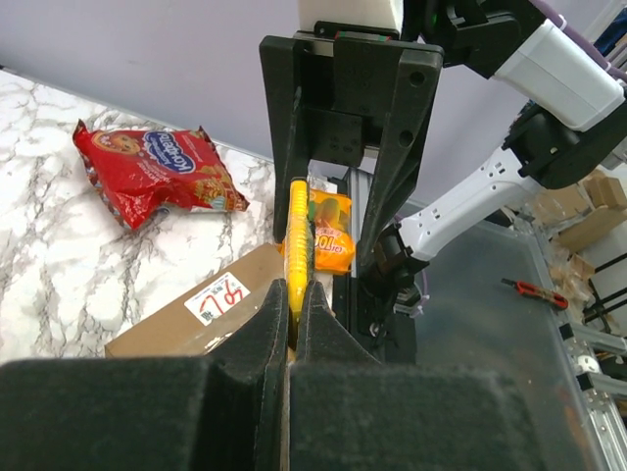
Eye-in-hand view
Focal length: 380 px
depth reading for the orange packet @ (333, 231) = 26.0 in
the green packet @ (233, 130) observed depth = not in the image
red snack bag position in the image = (156, 172)
